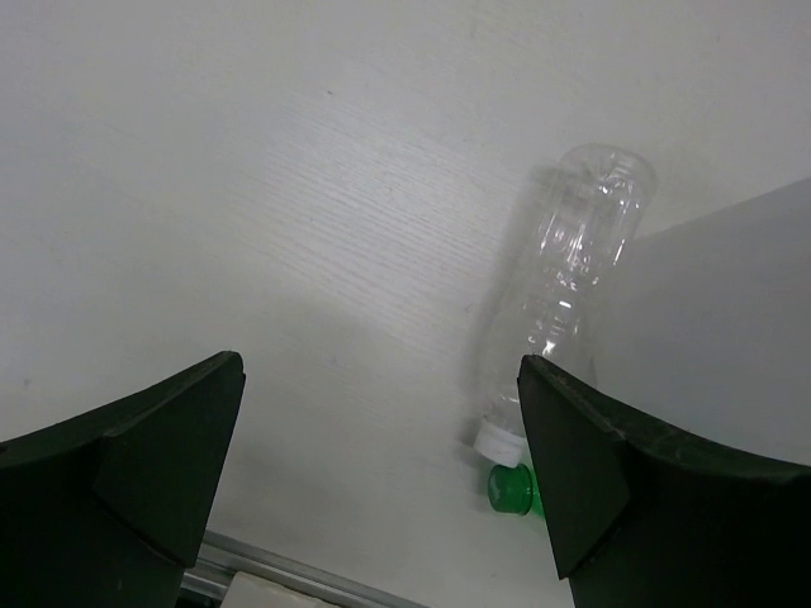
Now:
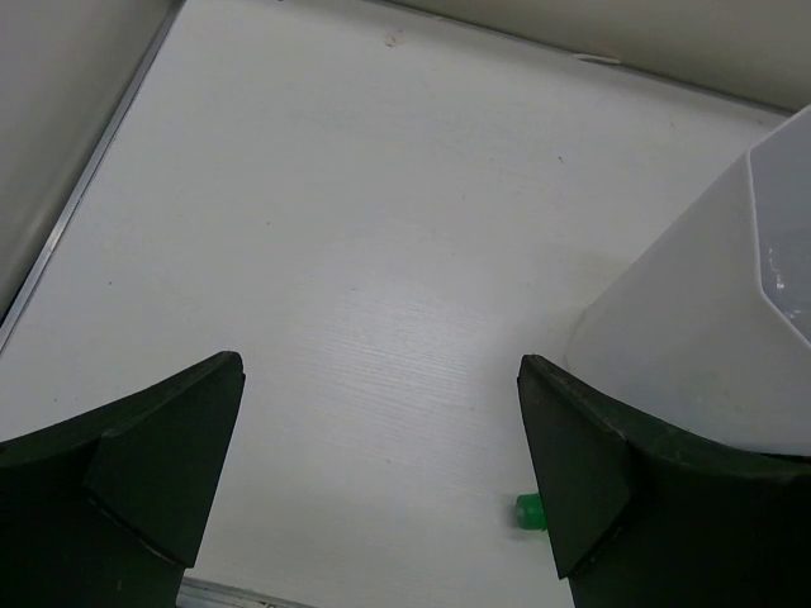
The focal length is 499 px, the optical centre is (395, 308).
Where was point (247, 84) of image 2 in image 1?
out of view
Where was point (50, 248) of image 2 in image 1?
out of view
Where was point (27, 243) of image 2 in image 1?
out of view
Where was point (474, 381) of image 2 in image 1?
[479, 270]
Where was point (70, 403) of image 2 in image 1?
out of view
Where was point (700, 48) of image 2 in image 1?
out of view
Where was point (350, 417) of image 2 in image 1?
[288, 288]
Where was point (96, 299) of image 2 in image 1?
out of view
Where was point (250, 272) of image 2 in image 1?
[159, 24]
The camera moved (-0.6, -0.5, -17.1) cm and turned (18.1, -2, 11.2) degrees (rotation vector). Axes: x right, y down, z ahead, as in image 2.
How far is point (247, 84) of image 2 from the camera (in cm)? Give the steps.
Same point in image 1: out of view, so can't triangulate
Depth by eye ≈ 58.9 cm
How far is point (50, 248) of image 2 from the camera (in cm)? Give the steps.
Same point in image 1: out of view, so can't triangulate
Depth by eye ≈ 50.4 cm
